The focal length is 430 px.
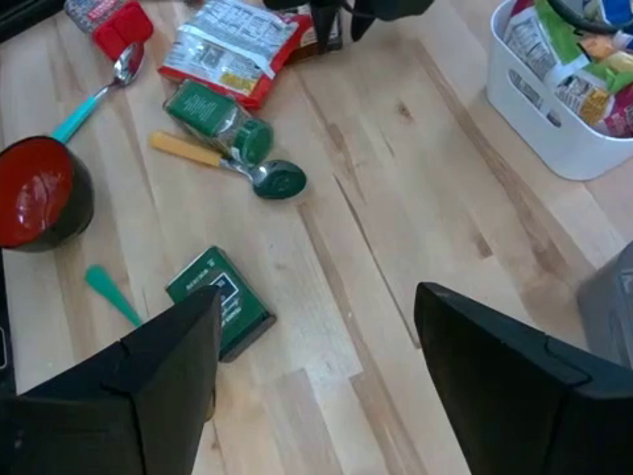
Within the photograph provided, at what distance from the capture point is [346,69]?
43.2 cm

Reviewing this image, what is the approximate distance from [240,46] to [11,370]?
38.8 centimetres

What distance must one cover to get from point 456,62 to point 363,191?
15.4cm

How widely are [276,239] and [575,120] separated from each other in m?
0.242

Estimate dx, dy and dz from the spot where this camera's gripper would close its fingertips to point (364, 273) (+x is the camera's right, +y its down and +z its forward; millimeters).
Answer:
(37, 13, 256)

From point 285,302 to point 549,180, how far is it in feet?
0.785

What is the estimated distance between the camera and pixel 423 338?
104 millimetres

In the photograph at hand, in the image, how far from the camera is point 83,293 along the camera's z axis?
410mm

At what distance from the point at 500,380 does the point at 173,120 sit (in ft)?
1.471

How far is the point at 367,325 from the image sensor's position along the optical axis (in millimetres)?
353

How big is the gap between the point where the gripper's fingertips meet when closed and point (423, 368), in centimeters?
25.3

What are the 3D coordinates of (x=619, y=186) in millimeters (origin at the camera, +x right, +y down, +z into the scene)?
(236, -40, 350)

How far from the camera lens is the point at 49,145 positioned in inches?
15.55

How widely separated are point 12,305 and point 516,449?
495 millimetres

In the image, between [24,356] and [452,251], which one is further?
[24,356]

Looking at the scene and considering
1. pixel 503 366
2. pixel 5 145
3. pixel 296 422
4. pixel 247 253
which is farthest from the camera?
pixel 5 145

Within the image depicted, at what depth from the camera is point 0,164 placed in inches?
15.64

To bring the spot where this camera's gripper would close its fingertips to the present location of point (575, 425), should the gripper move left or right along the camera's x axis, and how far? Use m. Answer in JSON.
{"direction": "right", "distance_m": 0.032}

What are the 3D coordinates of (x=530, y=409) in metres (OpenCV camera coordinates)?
(0.032, 0.026, 0.067)

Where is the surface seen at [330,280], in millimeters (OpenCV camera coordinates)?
(11, 36, 370)

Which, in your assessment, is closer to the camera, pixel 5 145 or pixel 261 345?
pixel 261 345

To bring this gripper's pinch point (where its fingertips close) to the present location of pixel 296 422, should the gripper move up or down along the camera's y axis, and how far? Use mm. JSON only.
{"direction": "down", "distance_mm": 129}

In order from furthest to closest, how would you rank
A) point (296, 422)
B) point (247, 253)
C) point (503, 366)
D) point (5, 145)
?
point (5, 145)
point (247, 253)
point (296, 422)
point (503, 366)

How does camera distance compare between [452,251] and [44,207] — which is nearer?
[452,251]

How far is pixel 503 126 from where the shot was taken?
383 millimetres

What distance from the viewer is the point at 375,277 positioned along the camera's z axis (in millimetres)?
363

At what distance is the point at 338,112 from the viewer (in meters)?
0.418
